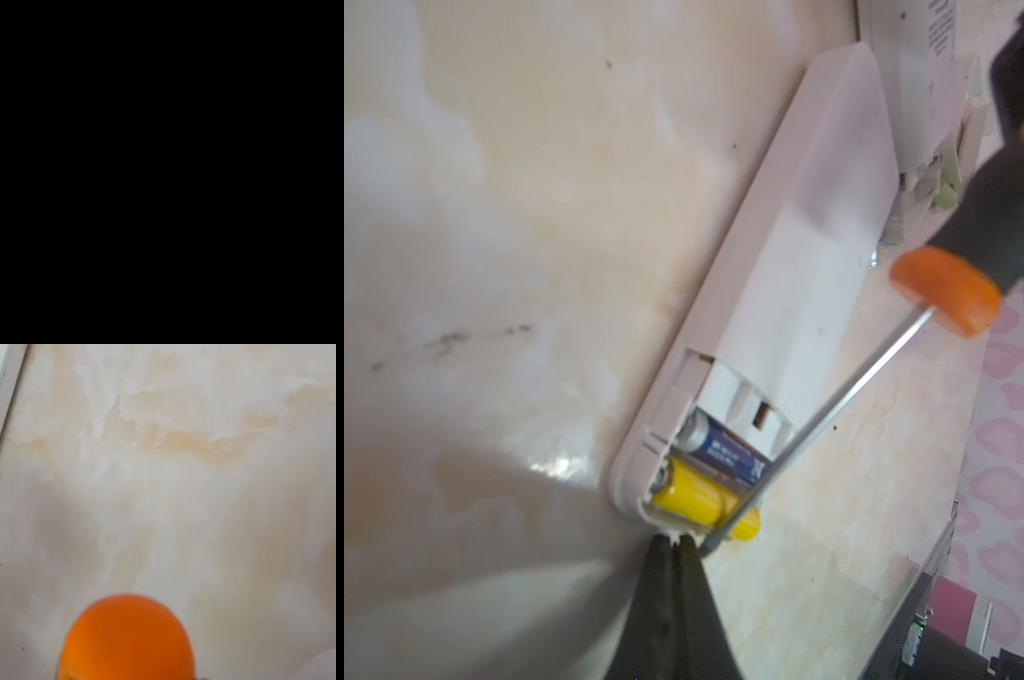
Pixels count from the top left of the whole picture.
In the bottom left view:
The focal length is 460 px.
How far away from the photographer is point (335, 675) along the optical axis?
0.122 meters

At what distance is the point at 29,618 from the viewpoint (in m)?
0.220

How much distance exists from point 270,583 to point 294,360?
0.069 m

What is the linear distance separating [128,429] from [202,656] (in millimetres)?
91

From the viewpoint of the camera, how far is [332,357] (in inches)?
5.78

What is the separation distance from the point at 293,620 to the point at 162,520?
0.058m

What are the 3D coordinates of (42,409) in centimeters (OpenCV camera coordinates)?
(-6.9, -5.2, 24.0)

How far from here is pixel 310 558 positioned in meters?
0.143

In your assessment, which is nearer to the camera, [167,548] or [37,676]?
[167,548]

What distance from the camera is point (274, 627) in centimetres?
14.8

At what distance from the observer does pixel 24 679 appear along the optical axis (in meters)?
0.216

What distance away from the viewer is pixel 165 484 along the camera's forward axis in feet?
0.594

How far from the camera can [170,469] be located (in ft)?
0.591

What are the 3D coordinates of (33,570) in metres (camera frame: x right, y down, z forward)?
(-0.067, 0.026, 0.224)
